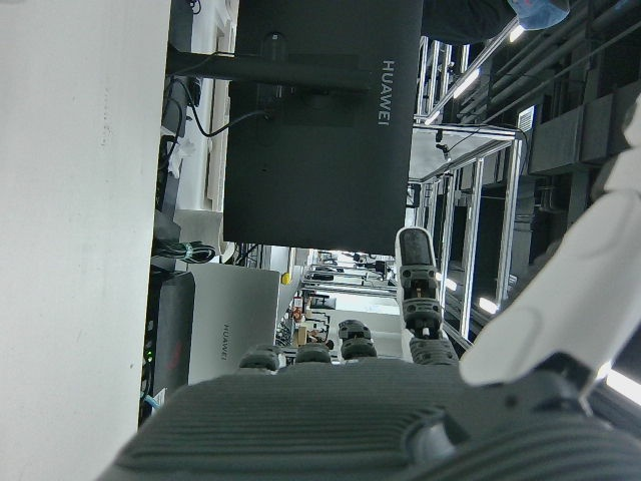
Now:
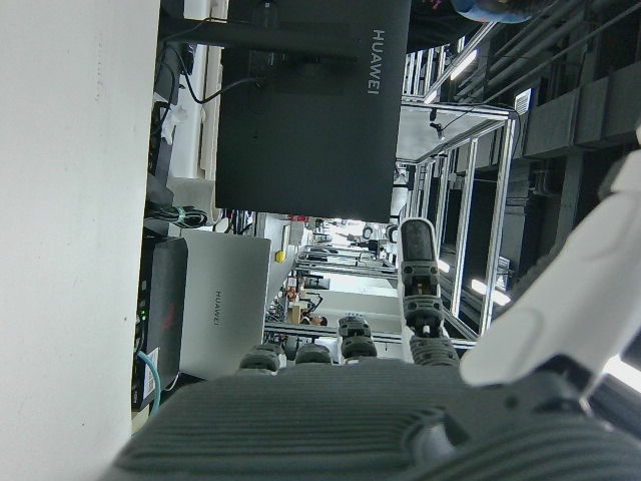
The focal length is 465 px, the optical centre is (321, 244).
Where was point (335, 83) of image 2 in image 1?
[344, 115]
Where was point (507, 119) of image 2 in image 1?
[513, 140]
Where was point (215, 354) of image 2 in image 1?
hidden
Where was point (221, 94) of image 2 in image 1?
[229, 128]
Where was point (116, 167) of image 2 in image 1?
[123, 212]
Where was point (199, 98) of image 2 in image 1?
[206, 131]
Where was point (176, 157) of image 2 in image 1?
[183, 190]
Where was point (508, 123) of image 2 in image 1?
[514, 143]
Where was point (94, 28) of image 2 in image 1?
[100, 73]
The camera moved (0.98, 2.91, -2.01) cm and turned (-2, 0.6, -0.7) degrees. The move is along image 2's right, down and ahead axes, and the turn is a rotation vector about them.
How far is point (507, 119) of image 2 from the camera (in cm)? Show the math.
Match in image 1: (513, 140)
Lens distortion: small
With the camera's turn undone = (513, 140) rotated by (2, -0.6, 0.7) degrees = (510, 126)
Parallax in y = 126 - 119 = 7 px, too small to triangulate
Depth ~ 206.7 cm
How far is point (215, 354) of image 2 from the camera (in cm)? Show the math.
Match in image 1: hidden, so can't triangulate
Depth ~ 94.1 cm
